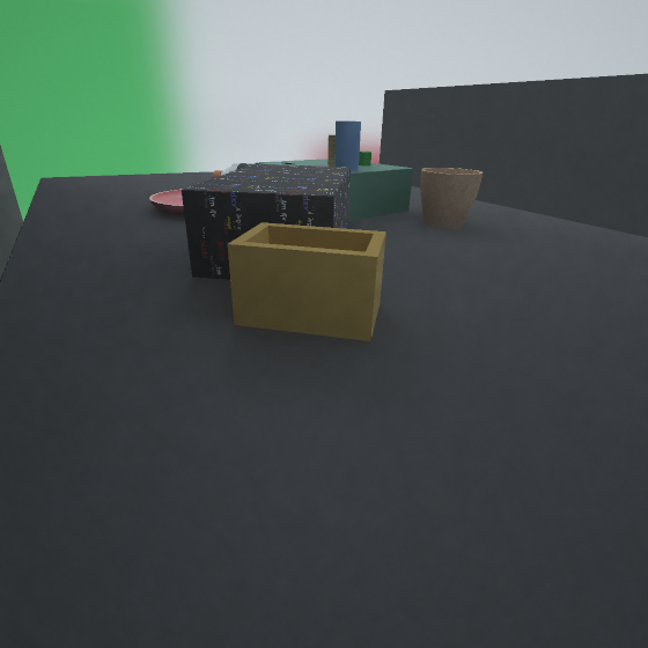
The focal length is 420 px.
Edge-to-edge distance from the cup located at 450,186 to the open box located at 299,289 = 11 inches
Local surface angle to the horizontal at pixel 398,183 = 90°
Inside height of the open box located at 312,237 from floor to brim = 2 inches
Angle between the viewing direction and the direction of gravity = 64°
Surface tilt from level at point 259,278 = 90°
